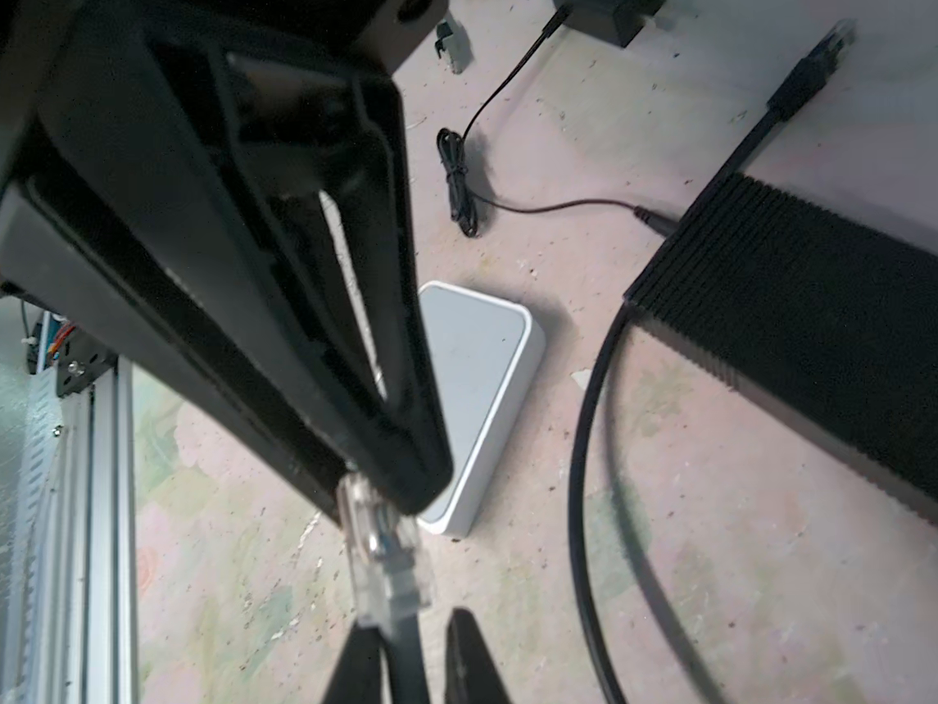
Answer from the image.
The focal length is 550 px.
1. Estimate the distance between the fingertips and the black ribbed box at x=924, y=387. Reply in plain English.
18.1 cm, roughly.
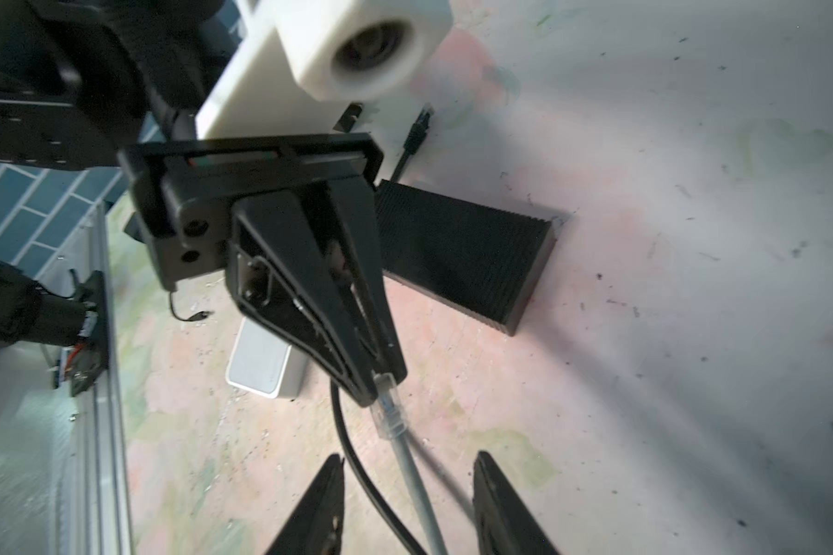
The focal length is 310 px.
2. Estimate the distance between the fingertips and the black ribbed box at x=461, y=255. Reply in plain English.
13.9 cm, roughly.
